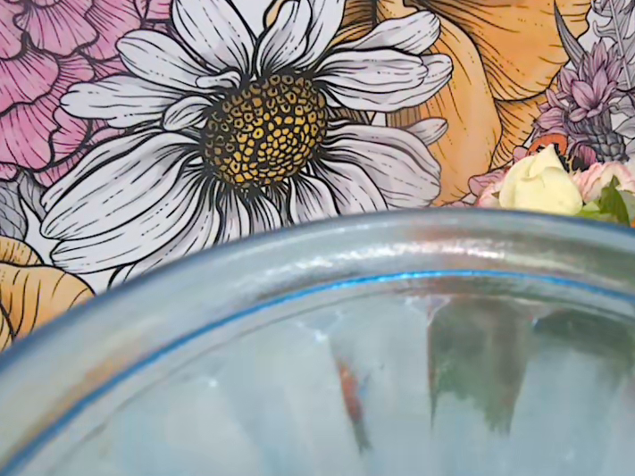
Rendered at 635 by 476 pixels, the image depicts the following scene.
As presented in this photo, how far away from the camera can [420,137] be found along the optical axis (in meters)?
0.554

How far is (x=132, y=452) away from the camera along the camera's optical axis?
7.9 centimetres

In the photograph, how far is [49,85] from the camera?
1.538 feet

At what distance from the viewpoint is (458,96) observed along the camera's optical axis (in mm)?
551

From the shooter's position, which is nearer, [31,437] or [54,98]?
[31,437]

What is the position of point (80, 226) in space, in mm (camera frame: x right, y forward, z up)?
(-165, 503, 4)

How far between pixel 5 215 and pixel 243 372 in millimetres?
445

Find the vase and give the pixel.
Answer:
(463,388)

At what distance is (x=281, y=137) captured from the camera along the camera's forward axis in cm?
52.0

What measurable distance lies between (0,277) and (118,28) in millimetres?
187

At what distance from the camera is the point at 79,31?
0.463 meters

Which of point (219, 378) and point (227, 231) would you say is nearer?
point (219, 378)

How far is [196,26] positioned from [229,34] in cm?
2.2

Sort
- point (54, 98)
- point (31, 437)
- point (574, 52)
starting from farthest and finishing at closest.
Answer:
point (574, 52), point (54, 98), point (31, 437)

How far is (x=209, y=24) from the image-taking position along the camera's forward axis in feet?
1.576

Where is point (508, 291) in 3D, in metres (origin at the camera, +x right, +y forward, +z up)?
(0.030, 0.089, -0.008)

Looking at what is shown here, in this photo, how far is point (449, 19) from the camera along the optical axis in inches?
20.69

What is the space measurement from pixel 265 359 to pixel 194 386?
1.0 centimetres
